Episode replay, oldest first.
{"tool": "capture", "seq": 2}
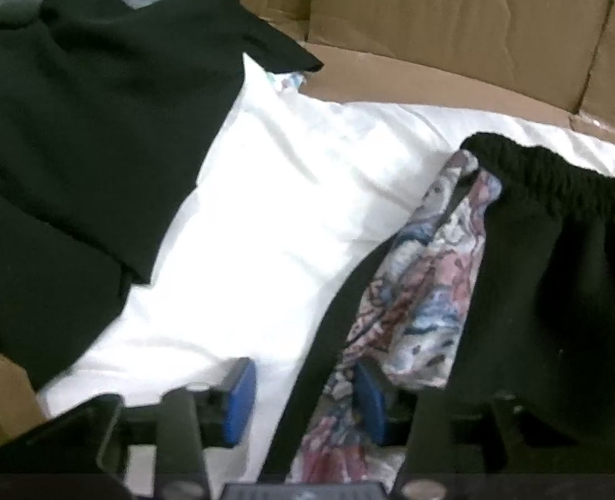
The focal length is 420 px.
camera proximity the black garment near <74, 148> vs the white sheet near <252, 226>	The black garment.
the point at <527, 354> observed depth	15.6 centimeters.
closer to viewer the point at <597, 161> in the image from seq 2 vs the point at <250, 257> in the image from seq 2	The point at <250, 257> in the image from seq 2.
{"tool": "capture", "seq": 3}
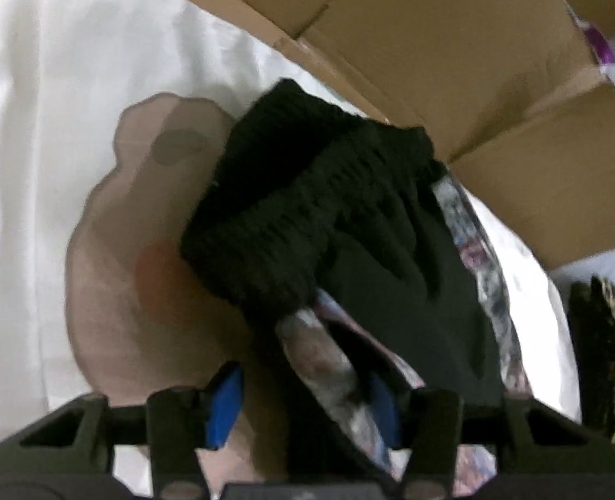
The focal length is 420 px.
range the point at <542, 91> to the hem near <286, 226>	32.8 centimeters.
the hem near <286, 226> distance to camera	15.9 centimeters.
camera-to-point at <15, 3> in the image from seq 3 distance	16.4 centimeters.
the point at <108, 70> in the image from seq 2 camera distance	15.8 centimeters.
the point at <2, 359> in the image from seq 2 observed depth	11.4 centimeters.
